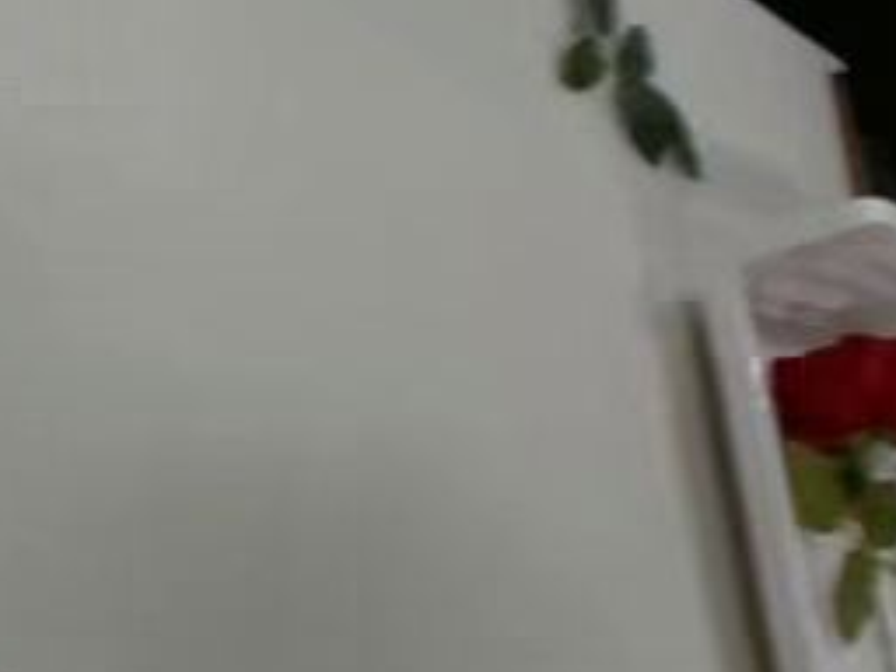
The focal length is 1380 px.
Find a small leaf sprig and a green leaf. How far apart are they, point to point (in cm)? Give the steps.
Small leaf sprig: pixel (603, 43), depth ≈ 80.1 cm
Green leaf: pixel (820, 495), depth ≈ 82.3 cm
Difference across the image ≈ 29.6 cm
Depth difference = 82.3 − 80.1 = 2.2 cm
Total distance = √(difference across the image² + depth difference²) = √(29.6² + 2.2²) = 29.7 cm
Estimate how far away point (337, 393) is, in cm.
54.3
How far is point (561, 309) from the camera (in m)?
0.70
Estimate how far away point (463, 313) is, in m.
0.63
